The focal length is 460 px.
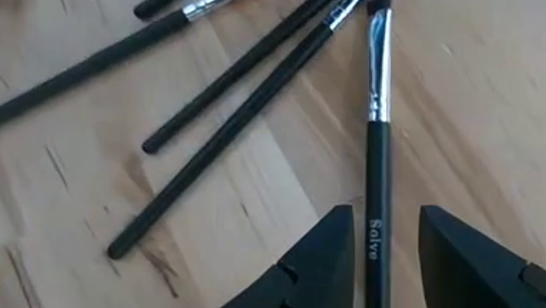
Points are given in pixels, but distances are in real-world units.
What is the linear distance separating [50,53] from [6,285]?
84mm

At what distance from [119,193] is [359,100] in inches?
3.41

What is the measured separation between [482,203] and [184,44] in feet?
0.386

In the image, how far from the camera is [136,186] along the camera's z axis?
0.165 meters

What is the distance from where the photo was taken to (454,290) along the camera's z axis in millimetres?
78

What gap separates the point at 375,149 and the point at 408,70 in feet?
0.102

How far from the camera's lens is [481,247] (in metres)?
0.077

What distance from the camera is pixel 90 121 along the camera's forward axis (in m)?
0.176

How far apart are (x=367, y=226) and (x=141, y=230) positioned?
73mm

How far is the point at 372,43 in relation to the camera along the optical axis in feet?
0.504

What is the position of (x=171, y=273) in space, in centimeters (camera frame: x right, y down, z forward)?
(-3.1, 3.7, 15.4)

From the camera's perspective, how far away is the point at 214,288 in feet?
0.488

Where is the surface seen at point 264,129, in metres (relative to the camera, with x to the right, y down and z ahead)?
(-0.002, -0.009, 0.158)

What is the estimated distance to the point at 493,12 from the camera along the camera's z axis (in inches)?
5.82

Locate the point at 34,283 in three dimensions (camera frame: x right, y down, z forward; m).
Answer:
(-0.076, 0.042, 0.165)

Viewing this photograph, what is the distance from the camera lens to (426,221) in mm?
94

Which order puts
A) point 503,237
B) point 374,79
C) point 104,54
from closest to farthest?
1. point 503,237
2. point 374,79
3. point 104,54

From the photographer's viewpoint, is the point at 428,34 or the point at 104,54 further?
the point at 104,54

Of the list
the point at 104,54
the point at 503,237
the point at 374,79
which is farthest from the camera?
the point at 104,54

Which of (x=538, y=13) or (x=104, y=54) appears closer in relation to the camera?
(x=538, y=13)

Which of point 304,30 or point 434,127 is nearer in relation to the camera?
point 434,127

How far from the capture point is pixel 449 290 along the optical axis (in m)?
0.080
